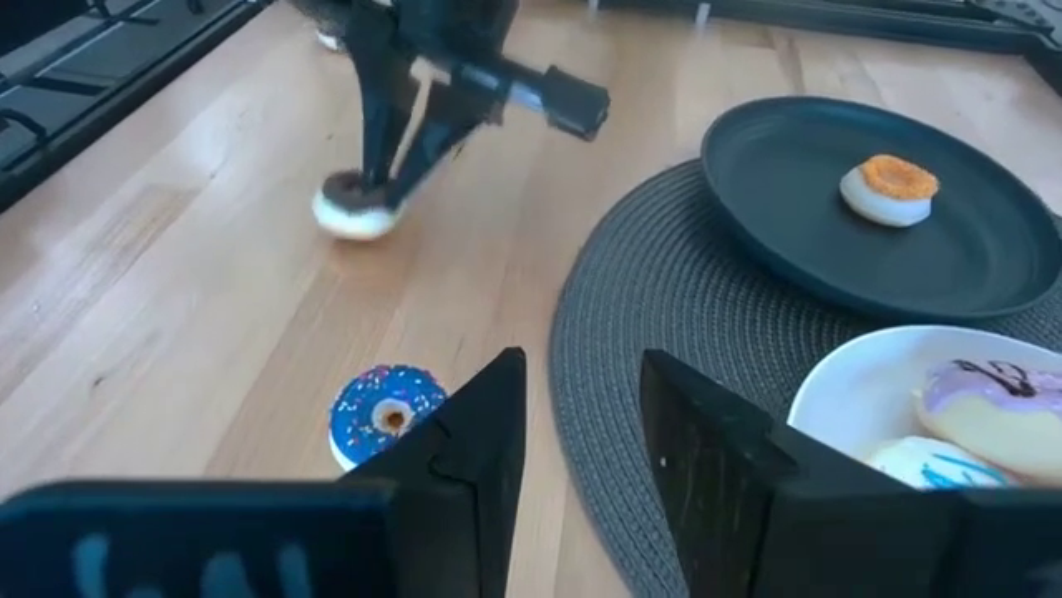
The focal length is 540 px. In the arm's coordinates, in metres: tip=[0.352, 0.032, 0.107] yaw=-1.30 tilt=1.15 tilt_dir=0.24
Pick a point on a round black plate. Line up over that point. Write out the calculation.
Round black plate: at (968, 266)
Where the gripper would land: (538, 580)
Offset right in the image ~ 0.234 m
Offset up in the image ~ 0.157 m
Image right, in the arm's axes = (cos(yaw), sin(yaw)) = (cos(-1.30), sin(-1.30)) = (0.267, -0.964)
Image up, in the arm's axes = (-sin(yaw), cos(yaw)) = (0.964, 0.267)
Move = offset right * image right + offset up * image up = 0.234 * (0.267, -0.964) + 0.157 * (0.964, 0.267) = (0.214, -0.184) m
Goal = tip + move = (0.352, 0.032) + (0.214, -0.184) = (0.566, -0.152) m
Distance to move = sqrt(0.214**2 + (-0.184)**2) = 0.282 m
Lined up already (within 0.02 m)? 0.282 >= 0.02, so no
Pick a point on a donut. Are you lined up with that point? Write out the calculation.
Donut: at (389, 399)
Where the gripper would land: (538, 580)
Offset right in the image ~ -0.060 m
Offset up in the image ~ 0.060 m
Image right, in the arm's axes = (cos(yaw), sin(yaw)) = (cos(-1.30), sin(-1.30)) = (0.267, -0.964)
Image up, in the arm's axes = (-sin(yaw), cos(yaw)) = (0.964, 0.267)
Move = offset right * image right + offset up * image up = -0.060 * (0.267, -0.964) + 0.060 * (0.964, 0.267) = (0.042, 0.074) m
Goal = tip + move = (0.352, 0.032) + (0.042, 0.074) = (0.394, 0.106) m
Distance to move = sqrt(0.042**2 + 0.074**2) = 0.085 m
Lined up (within 0.02 m)? 0.085 >= 0.02, so no
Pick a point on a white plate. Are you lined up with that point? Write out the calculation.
White plate: at (853, 406)
Where the gripper would land: (538, 580)
Offset right in the image ~ 0.135 m
Offset up in the image ~ 0.069 m
Image right, in the arm's axes = (cos(yaw), sin(yaw)) = (cos(-1.30), sin(-1.30)) = (0.267, -0.964)
Image up, in the arm's axes = (-sin(yaw), cos(yaw)) = (0.964, 0.267)
Move = offset right * image right + offset up * image up = 0.135 * (0.267, -0.964) + 0.069 * (0.964, 0.267) = (0.103, -0.112) m
Goal = tip + move = (0.352, 0.032) + (0.103, -0.112) = (0.455, -0.080) m
Distance to move = sqrt(0.103**2 + (-0.112)**2) = 0.152 m
Lined up (within 0.02 m)? 0.152 >= 0.02, so no
